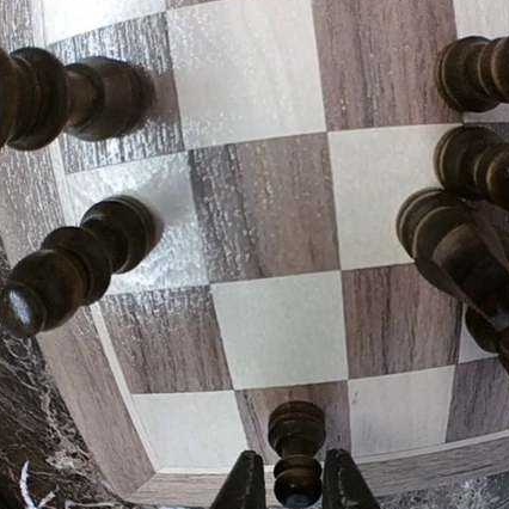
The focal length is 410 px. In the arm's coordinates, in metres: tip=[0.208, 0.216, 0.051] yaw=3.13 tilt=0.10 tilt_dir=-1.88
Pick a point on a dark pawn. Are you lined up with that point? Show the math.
Dark pawn: pixel (296, 433)
Spot straight below the gripper: (293, 468)
Gap right in the image ≈ 0.001 m
Gap up in the image ≈ 0.006 m
Image right, in the arm's axes = (cos(yaw), sin(yaw)) = (cos(3.13), sin(3.13)) = (-1.000, 0.012)
Image up, in the arm's axes = (-sin(yaw), cos(yaw)) = (-0.012, -1.000)
Move = gap right · image right + gap up · image up = 0.001 · (-1.000, 0.012) + 0.006 · (-0.012, -1.000) = (-0.001, -0.006) m
Target = tip + move = (0.208, 0.216) + (-0.001, -0.006) = (0.207, 0.210) m
Distance to move = √((-0.001)² + (-0.006)²) = 0.006 m
Lined up (within 0.02 m)? 0.006 < 0.02, so yes
